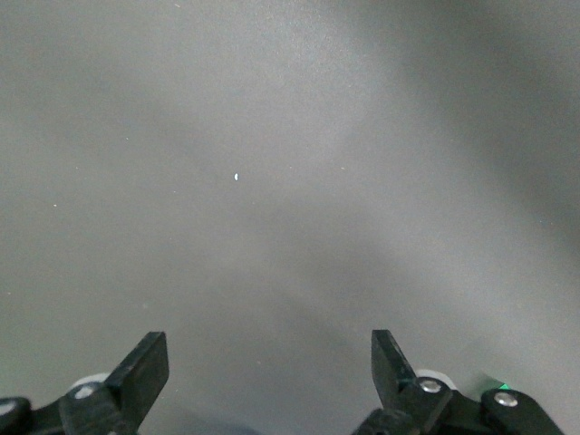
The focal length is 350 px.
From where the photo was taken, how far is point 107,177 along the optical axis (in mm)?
380

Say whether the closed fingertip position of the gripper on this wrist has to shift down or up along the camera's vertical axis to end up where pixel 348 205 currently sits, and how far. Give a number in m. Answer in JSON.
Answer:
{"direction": "up", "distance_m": 0.079}

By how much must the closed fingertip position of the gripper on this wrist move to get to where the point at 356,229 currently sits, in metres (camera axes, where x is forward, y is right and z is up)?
(0.212, 0.078, 0.053)

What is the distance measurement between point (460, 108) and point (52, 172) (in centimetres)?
43.5

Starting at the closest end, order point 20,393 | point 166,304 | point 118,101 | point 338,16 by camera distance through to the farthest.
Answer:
1. point 338,16
2. point 118,101
3. point 166,304
4. point 20,393

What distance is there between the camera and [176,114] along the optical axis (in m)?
0.360

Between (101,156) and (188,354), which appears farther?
(188,354)

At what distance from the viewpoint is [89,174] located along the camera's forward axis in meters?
0.381

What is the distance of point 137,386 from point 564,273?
42.6cm

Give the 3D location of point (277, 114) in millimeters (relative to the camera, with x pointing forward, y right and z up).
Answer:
(353, -15, 107)

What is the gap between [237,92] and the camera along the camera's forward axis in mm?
351

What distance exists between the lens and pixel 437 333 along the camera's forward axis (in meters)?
0.399

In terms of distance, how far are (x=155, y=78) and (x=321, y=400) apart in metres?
0.410

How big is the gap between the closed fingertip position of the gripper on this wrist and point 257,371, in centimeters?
28.8

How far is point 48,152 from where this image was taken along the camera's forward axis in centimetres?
37.9

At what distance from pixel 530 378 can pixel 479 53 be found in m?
0.364

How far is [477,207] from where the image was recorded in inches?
14.25

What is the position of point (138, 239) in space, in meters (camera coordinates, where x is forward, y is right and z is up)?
(0.395, -0.175, -0.021)

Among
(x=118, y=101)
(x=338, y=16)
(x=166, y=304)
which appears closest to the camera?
(x=338, y=16)

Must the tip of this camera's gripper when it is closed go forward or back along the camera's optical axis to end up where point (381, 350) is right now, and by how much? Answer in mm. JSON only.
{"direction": "back", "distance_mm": 32}

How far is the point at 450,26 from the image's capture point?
1.063 feet

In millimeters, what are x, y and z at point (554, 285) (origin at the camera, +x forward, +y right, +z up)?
(376, 282, -69)

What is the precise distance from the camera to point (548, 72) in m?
0.328

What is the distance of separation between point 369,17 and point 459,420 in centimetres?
33.8

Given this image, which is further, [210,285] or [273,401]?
[273,401]

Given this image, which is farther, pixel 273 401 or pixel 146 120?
pixel 273 401

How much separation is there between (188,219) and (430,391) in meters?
0.328
